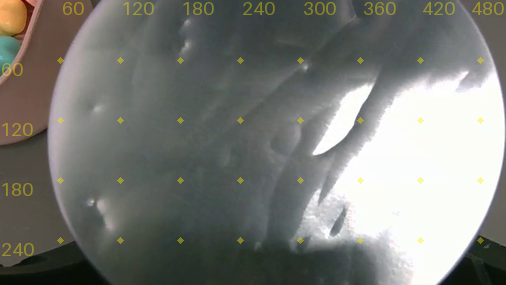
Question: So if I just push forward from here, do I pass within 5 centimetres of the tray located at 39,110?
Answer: Nope

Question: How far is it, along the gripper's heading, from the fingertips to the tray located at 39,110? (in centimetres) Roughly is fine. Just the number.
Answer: 3

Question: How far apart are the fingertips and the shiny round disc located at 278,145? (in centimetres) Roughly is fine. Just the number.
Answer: 9

